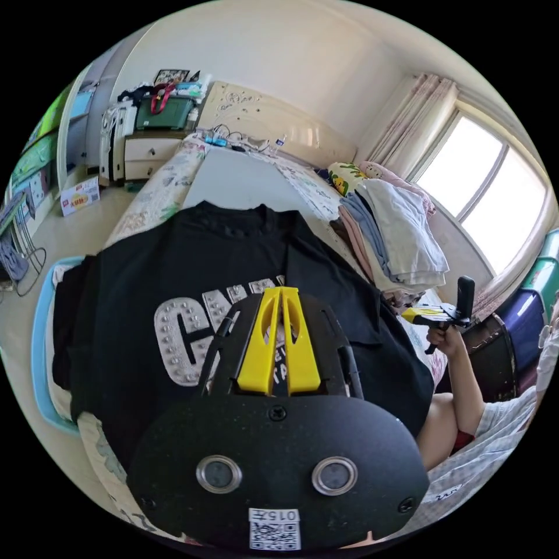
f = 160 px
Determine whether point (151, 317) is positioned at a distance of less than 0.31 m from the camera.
yes
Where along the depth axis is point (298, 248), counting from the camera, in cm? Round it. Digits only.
37
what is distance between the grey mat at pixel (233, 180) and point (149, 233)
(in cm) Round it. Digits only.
39
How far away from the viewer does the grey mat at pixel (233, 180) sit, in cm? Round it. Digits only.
51
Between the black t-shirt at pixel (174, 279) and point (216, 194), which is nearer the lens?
black t-shirt at pixel (174, 279)
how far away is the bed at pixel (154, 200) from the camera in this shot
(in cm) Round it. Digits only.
32
